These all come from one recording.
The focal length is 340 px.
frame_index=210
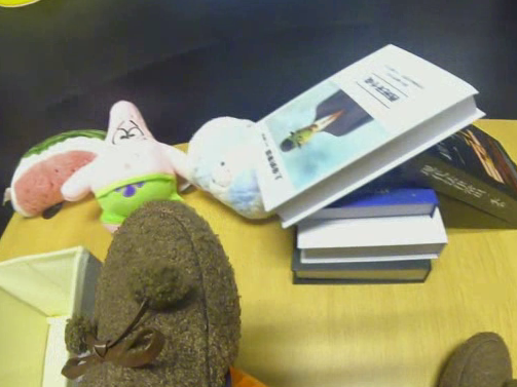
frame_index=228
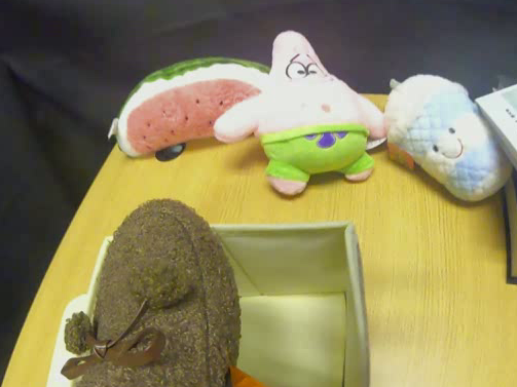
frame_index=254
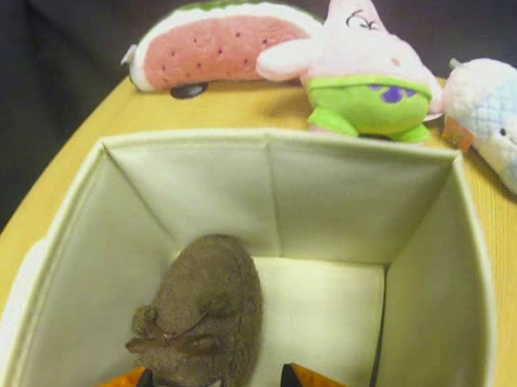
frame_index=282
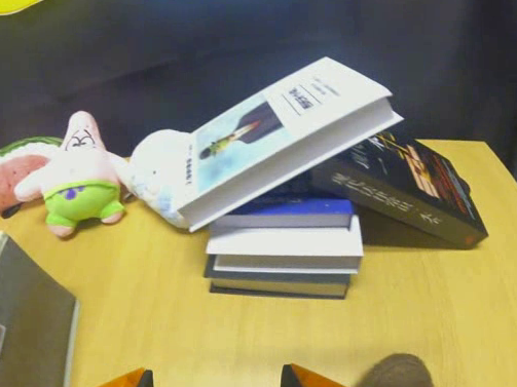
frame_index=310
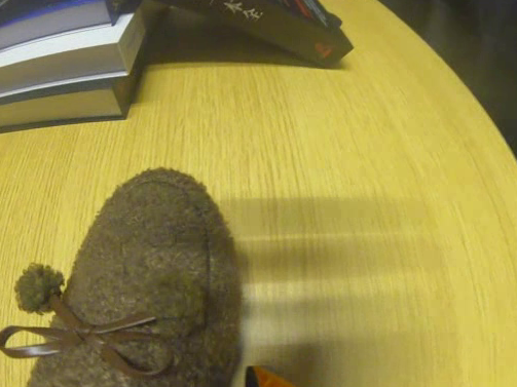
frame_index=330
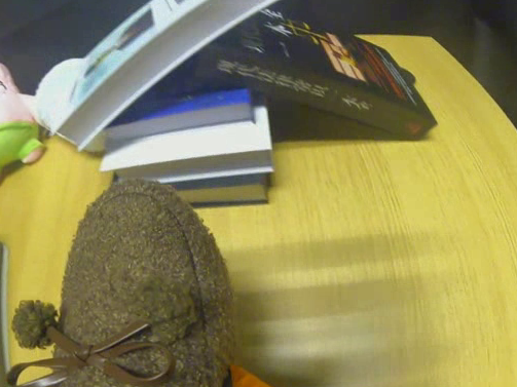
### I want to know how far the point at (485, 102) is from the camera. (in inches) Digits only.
16.8

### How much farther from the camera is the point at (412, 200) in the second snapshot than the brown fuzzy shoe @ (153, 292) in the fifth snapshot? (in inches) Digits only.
10.9

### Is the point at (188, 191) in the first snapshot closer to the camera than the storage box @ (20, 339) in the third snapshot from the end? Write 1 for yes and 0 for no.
0

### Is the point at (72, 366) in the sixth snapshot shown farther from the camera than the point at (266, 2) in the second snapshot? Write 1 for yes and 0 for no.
0

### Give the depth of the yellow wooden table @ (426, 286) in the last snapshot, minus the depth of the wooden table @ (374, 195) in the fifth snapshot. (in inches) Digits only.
1.5

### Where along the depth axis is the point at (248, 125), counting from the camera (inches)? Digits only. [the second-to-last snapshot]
10.6

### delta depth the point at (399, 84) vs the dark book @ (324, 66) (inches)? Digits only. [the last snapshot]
2.4

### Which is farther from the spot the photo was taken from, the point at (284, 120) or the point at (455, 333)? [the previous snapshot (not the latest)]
point at (284, 120)

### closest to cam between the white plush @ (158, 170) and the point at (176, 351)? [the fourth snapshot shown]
point at (176, 351)

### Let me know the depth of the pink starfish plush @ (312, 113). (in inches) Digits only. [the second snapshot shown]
14.6

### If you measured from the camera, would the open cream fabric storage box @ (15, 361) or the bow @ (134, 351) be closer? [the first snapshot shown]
bow

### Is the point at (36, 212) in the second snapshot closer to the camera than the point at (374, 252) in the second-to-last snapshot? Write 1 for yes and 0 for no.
0

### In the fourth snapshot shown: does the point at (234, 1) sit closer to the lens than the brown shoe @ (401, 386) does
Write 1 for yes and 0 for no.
0

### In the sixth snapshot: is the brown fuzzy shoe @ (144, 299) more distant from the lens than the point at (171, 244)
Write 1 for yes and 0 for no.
0

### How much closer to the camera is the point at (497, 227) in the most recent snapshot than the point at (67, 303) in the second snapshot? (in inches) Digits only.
4.3

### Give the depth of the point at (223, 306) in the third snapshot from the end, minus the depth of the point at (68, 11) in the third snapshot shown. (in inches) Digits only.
-7.5

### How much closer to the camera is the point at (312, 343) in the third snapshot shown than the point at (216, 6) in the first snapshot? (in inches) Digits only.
12.2

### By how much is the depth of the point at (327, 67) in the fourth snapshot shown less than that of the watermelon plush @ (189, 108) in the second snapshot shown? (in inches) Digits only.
3.7

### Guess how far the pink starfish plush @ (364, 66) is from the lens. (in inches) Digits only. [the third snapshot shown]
11.7

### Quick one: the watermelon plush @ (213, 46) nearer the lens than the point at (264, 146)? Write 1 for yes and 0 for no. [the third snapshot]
0

